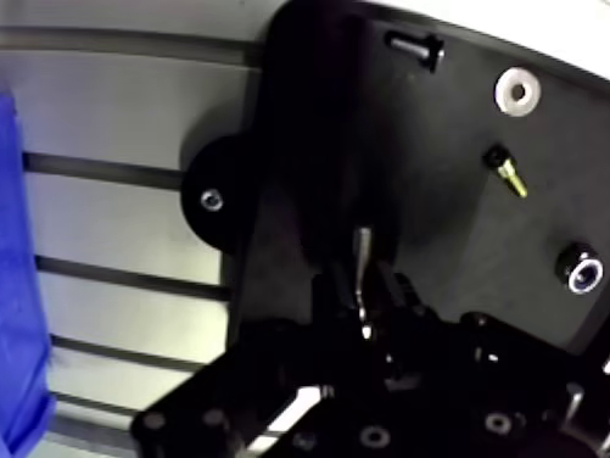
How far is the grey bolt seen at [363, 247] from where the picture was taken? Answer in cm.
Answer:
around 17 centimeters
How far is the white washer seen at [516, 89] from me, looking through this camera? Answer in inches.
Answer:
around 6 inches
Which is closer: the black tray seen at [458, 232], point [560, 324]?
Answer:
the black tray seen at [458, 232]
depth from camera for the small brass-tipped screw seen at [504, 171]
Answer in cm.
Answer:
around 16 centimeters
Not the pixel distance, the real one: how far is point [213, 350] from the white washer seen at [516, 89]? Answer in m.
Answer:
around 0.17 meters
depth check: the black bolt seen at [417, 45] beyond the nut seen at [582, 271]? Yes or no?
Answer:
no
